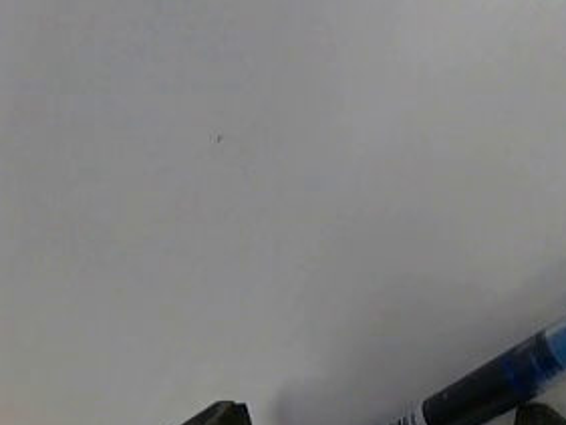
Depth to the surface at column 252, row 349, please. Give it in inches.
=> 6.4
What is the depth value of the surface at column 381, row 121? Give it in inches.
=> 5.5
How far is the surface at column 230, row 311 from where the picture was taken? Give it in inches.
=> 6.5
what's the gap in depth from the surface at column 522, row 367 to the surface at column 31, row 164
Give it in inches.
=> 1.8
